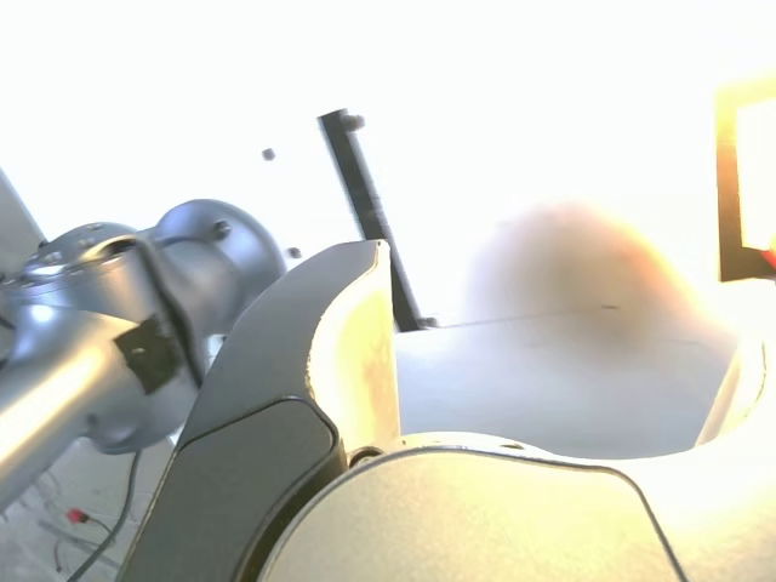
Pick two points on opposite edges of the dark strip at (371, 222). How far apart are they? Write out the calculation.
True span ≈ 14.9 cm
Endpoints: (331, 113), (412, 330)
Span in pixels = √((412 - 331)² + (330 - 113)²) = 232 px
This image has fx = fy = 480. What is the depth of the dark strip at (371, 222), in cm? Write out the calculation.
Distance from the camera = focal length · true span / span in pixels = 480 · 14.9 / 232 = 30.8 cm
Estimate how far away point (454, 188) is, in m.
0.273
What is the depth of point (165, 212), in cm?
34.2
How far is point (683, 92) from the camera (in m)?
0.221
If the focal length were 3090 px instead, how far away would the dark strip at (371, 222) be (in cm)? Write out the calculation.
Distance from the camera = focal length · true span / span in pixels = 3090 · 14.9 / 232 = 198.5 cm
